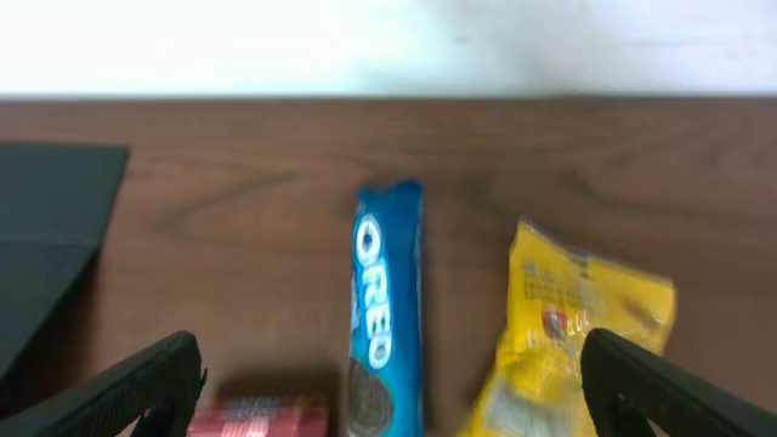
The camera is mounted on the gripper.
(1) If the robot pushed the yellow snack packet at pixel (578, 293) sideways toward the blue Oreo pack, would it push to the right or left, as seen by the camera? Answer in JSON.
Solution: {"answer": "left"}
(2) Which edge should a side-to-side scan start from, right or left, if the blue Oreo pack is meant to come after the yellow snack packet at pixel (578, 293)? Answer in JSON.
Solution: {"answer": "right"}
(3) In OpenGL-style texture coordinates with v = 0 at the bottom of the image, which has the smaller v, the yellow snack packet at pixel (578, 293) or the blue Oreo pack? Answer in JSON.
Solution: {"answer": "the blue Oreo pack"}
